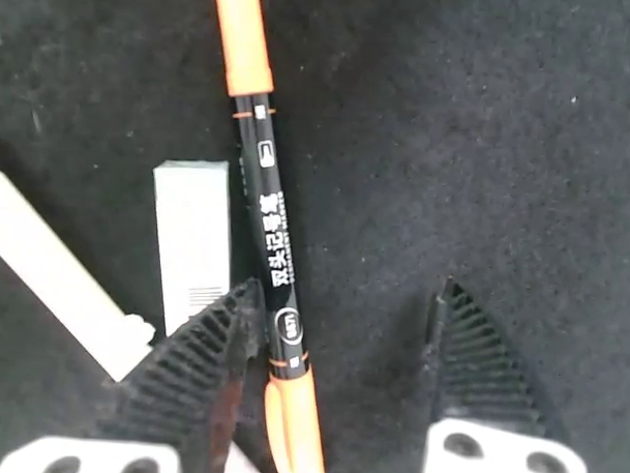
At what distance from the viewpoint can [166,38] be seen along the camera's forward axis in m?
0.113

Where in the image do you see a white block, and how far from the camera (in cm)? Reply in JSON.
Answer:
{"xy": [192, 241], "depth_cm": 12.2}

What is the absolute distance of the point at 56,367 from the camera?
134mm

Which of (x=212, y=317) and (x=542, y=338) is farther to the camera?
(x=542, y=338)

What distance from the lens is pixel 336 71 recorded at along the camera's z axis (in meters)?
0.120

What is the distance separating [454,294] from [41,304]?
0.111 metres

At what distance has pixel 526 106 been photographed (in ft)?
0.421

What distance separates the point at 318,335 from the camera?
141 mm

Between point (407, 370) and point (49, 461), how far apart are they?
0.103m

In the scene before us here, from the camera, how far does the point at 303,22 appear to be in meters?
0.116

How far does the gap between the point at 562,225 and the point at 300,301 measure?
80 mm

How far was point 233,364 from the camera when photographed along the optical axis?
0.107m

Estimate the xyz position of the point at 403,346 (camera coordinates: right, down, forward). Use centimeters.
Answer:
(2.7, 3.4, 14.5)

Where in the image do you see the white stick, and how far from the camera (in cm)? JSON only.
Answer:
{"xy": [51, 272], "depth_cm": 12.3}

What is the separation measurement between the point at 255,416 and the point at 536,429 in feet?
0.293

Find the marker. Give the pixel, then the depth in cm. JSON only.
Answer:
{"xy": [269, 230], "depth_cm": 12.5}

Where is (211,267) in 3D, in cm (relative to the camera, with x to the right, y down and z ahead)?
(-2.8, 0.8, 12.5)

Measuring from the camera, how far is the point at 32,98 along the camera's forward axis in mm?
113
